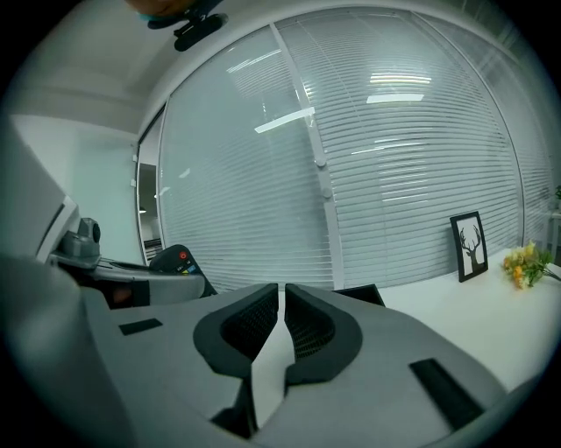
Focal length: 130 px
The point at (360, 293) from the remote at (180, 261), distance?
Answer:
around 276 mm
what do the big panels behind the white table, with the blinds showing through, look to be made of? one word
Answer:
Glass
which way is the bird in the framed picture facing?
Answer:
It's not a bird, the framed picture shows an antlered deer.
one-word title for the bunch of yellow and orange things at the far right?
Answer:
Flowers
